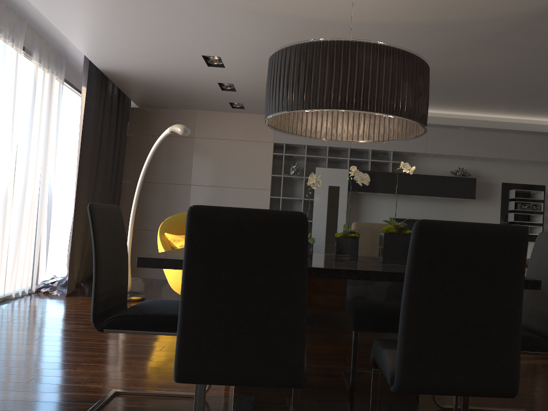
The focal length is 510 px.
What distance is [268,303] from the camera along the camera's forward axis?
162 centimetres

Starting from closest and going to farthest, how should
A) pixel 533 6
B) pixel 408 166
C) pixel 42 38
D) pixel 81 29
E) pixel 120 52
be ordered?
pixel 408 166 → pixel 533 6 → pixel 81 29 → pixel 120 52 → pixel 42 38

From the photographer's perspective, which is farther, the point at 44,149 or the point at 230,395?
the point at 44,149

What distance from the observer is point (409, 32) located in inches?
157

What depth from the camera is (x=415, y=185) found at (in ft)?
24.5

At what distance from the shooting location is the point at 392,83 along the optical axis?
7.11 ft

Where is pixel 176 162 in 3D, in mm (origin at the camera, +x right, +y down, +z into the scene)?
(-1405, -632, 7702)

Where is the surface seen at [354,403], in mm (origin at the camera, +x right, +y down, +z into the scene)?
(385, 950, 2438)

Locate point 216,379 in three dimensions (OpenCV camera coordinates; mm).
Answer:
(-177, 544, 1633)

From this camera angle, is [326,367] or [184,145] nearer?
[326,367]

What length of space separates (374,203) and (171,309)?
19.0 ft

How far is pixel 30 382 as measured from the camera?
2.87 m

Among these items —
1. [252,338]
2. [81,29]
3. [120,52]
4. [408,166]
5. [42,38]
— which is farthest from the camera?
[42,38]

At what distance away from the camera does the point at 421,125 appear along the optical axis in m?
2.31

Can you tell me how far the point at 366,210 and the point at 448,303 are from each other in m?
6.36

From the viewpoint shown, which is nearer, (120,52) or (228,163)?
(120,52)

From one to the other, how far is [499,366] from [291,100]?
135cm

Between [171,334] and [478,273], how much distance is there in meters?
1.39

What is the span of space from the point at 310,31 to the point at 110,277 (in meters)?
2.67

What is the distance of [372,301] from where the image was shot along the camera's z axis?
245cm

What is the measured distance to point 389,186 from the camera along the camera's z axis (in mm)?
7496

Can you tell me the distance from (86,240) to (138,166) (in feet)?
5.60

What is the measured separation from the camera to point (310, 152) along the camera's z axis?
7.93 metres
